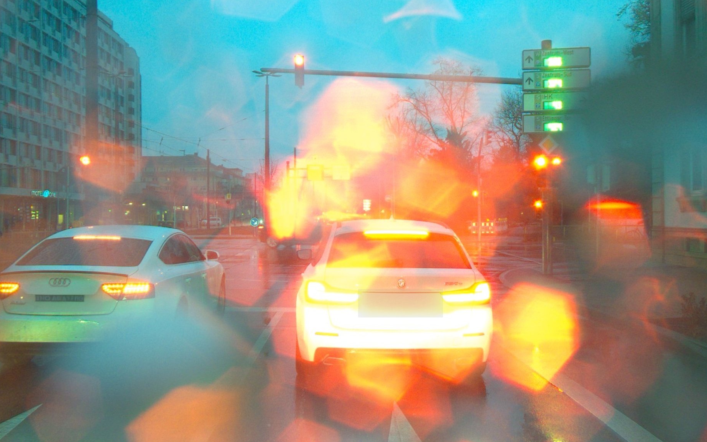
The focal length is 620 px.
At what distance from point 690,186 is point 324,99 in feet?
178

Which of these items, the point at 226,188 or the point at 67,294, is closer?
the point at 67,294

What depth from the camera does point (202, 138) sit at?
4864cm

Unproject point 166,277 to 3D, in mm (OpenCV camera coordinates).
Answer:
(-1826, 524, 6062)

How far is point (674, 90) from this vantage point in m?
15.9

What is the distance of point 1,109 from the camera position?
2736 inches

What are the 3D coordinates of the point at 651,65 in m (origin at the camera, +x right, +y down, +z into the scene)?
(7.73, -3.86, 16.02)

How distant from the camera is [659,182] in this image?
18891 millimetres

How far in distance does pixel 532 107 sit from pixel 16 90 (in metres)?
72.0

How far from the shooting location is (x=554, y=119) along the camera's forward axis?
55.2ft

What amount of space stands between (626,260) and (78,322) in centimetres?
1463

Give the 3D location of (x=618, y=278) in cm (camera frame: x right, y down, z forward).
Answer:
(701, 145, 1640)

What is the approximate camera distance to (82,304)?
5606 mm

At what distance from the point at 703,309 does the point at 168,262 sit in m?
6.98

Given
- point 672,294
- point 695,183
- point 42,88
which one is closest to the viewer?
point 672,294

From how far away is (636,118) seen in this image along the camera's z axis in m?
16.3

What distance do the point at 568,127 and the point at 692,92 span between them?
3664 mm

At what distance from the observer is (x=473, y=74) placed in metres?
17.1

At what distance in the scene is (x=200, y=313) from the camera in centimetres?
713

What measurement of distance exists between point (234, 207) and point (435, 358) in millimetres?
45355

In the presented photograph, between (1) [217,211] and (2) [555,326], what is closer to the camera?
(2) [555,326]

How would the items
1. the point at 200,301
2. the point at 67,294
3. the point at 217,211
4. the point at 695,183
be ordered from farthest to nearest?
1. the point at 217,211
2. the point at 695,183
3. the point at 200,301
4. the point at 67,294

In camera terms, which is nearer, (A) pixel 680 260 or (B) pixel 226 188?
(A) pixel 680 260
